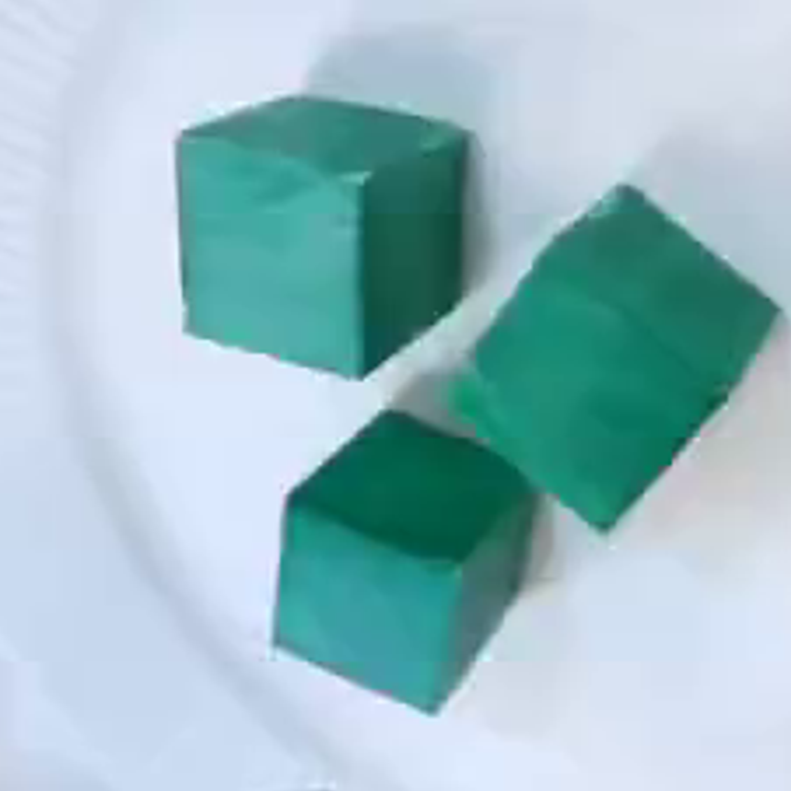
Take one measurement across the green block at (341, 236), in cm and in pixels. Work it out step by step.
Actual size ≈ 3.3 cm
Endpoints: (179, 228), (459, 242)
Size in the image = √((459 - 179)² + (242 - 228)²) = 280 px
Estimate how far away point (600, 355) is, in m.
0.124
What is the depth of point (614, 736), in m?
0.170
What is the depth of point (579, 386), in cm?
12.6
